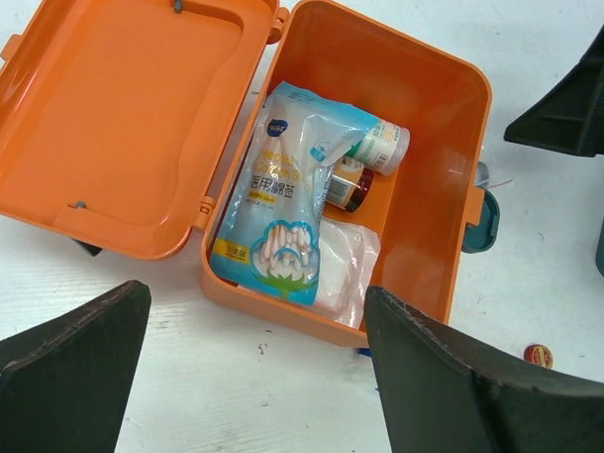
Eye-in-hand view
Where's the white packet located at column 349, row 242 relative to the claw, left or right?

Right.

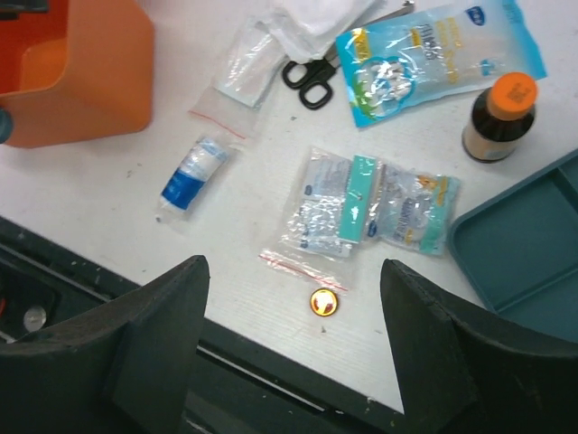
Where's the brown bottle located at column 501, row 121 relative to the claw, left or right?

Right.

